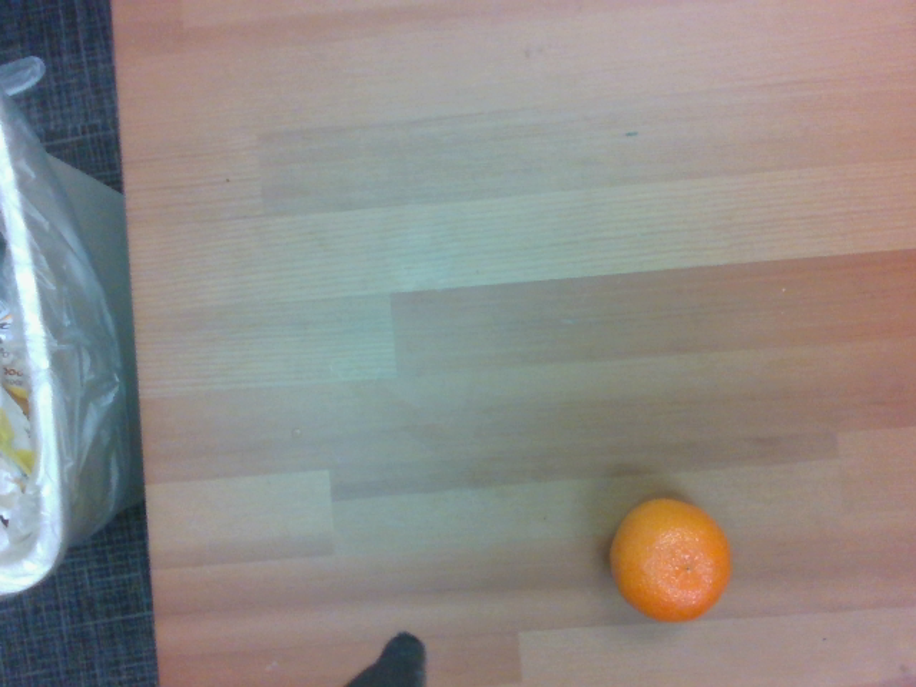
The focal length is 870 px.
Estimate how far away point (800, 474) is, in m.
0.375
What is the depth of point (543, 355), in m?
0.378
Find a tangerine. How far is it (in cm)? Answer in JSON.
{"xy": [671, 560], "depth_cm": 34.3}
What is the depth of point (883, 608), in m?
0.374
